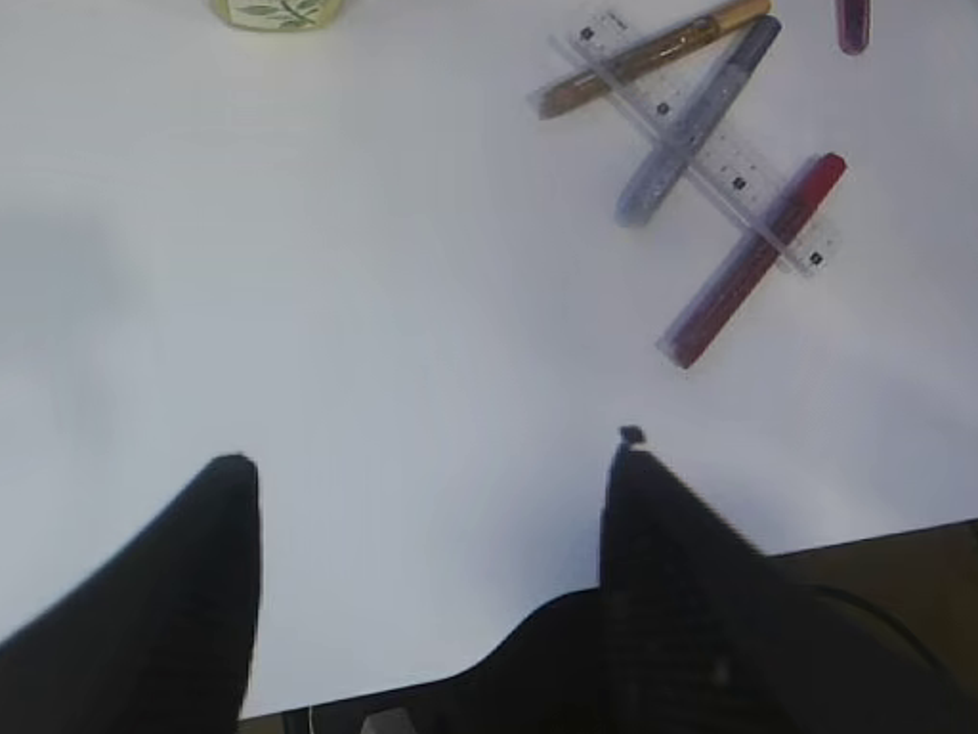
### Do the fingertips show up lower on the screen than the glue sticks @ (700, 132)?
yes

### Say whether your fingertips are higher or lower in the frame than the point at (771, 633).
higher

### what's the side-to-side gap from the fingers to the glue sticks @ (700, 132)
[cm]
right by 13.1 cm

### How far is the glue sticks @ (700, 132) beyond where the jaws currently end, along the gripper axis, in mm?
345 mm

